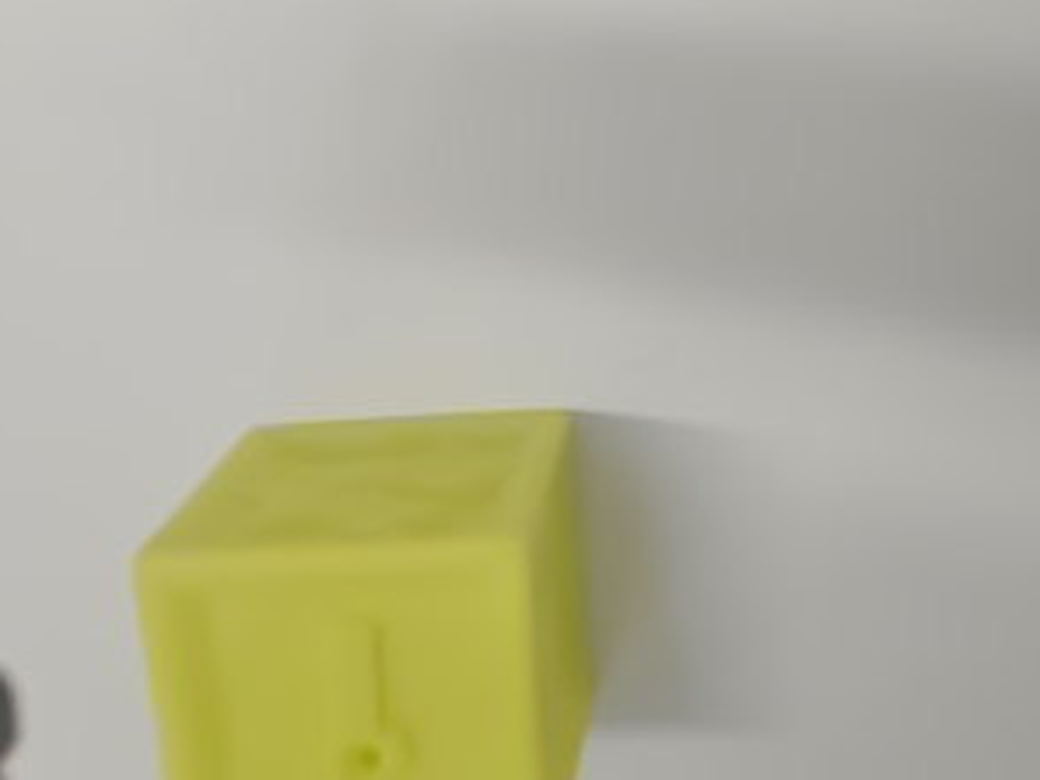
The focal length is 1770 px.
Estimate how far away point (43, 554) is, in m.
0.296
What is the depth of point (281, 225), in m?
0.284
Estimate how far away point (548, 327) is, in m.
0.287
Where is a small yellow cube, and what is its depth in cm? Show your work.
Position in the image: (365, 596)
Opposite edges: (153, 671), (586, 647)
Span in the image = sqrt((586 - 153)^2 + (671 - 647)^2) = 434 px
True span: about 6.6 cm
Depth = focal length * true span / span in the image = 1770 * 6.6 / 434 = 26.9 cm
